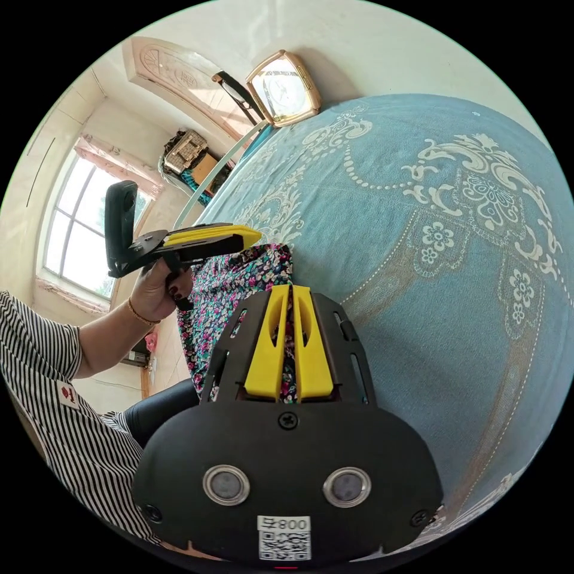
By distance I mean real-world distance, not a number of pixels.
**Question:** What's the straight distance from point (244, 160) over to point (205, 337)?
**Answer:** It comes to 80.1cm.

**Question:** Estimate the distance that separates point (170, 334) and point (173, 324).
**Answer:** It's about 14.8cm.

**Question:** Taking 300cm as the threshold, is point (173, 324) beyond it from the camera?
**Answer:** No

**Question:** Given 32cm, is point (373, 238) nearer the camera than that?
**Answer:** Yes

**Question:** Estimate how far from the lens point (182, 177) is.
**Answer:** About 148.1cm.

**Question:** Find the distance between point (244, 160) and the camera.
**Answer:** The depth is 63.6cm.

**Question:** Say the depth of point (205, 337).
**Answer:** Around 27.9cm.

